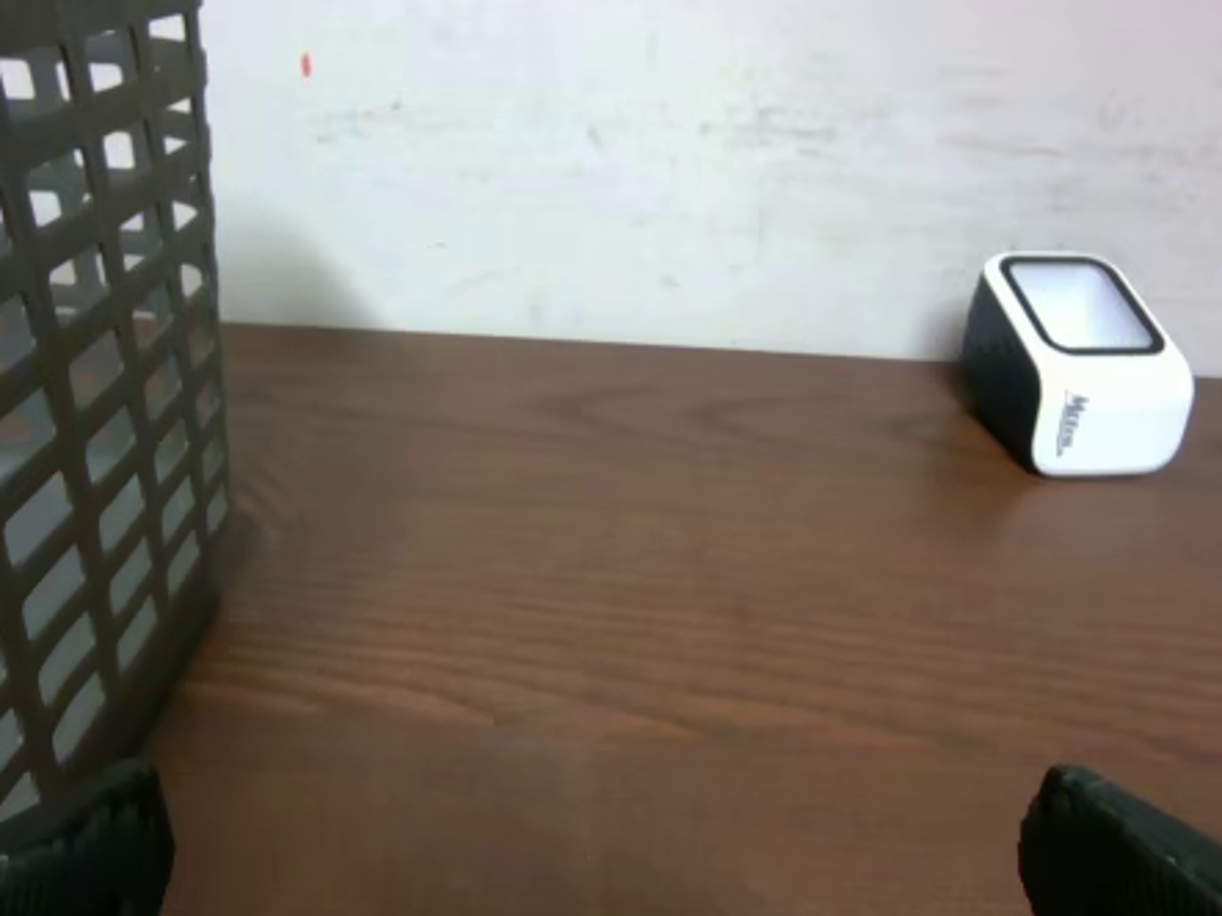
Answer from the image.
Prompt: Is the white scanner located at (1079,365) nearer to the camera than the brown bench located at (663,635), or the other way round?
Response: the brown bench

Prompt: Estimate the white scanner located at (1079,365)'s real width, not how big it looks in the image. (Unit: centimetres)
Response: 12.1 cm

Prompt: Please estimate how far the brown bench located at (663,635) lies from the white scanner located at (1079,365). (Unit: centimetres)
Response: 26.9 cm

